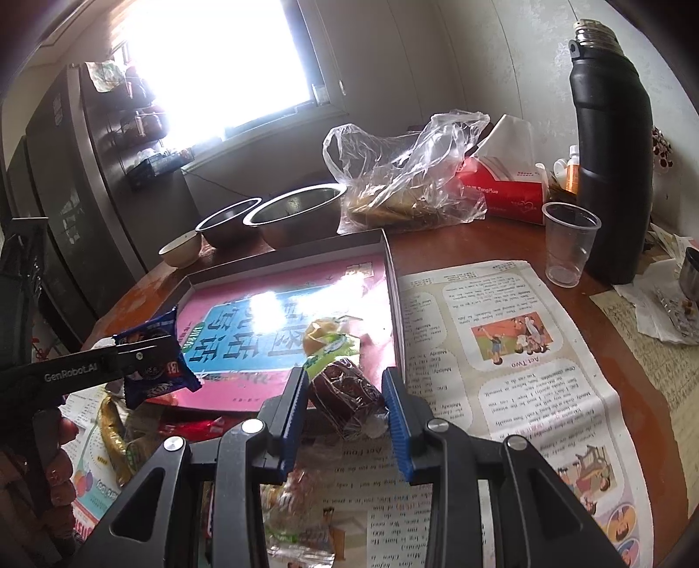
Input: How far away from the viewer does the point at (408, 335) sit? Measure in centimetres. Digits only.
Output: 21.9
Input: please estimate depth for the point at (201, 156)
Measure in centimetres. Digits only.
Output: 109.3
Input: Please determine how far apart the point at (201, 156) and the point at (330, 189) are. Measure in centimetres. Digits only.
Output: 114.1
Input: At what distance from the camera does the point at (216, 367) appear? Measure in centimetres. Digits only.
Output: 22.7
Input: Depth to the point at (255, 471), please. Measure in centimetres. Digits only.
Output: 6.0
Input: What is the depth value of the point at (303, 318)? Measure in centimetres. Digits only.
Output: 25.6
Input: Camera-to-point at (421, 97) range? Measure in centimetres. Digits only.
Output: 98.3
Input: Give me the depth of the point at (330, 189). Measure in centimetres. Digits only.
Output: 43.4
